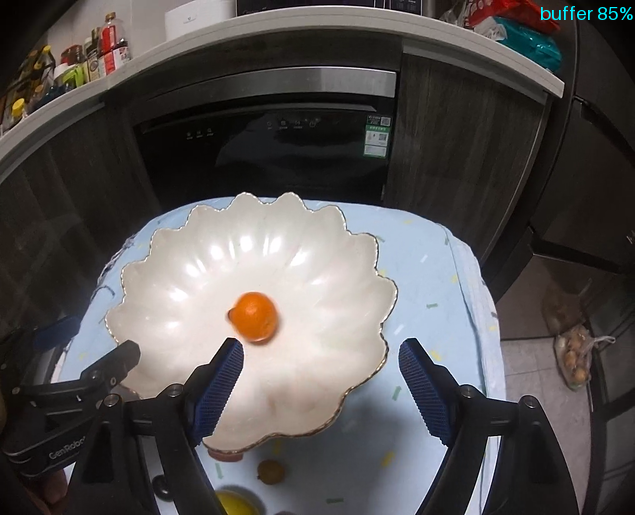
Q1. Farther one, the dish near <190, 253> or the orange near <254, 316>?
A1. The dish.

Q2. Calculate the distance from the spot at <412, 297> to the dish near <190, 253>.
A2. 27.6 cm.

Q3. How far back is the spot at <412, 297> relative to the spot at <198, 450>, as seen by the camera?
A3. 11.0 cm.

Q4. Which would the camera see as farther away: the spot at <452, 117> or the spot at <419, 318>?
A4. The spot at <452, 117>.

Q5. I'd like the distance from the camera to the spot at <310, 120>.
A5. 38.2 cm.

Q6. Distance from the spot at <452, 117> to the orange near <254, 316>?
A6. 45.5 cm.

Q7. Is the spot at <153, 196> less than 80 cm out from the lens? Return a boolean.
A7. True

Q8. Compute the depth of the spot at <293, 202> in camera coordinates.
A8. 28.7 cm.

